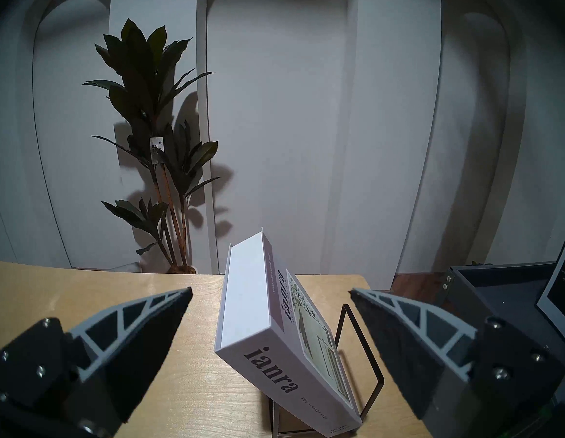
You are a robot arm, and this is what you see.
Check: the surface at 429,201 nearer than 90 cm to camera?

No.

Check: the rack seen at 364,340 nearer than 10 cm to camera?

No.

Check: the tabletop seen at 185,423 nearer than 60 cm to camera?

Yes.

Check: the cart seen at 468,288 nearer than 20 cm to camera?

No.

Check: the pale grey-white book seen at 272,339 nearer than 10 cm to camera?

No.

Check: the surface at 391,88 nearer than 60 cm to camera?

No.

